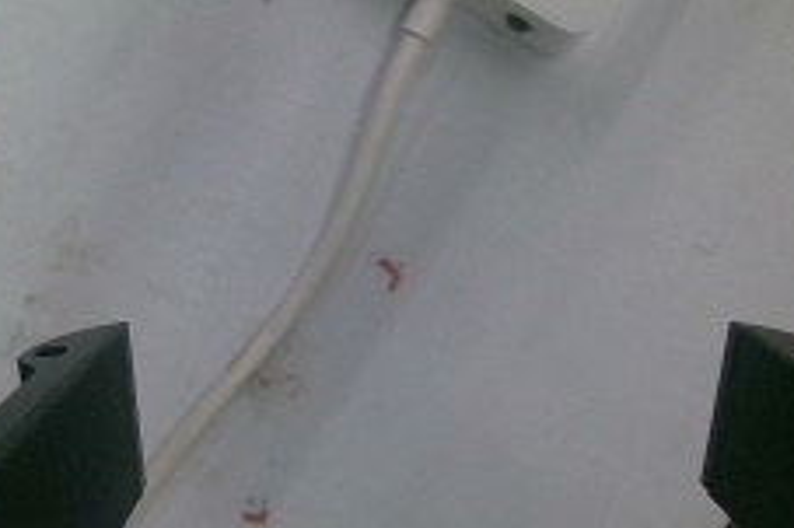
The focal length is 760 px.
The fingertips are 13.8 cm off the work surface.
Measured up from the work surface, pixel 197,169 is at 0.0 cm.
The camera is 24.8 cm above the work surface.
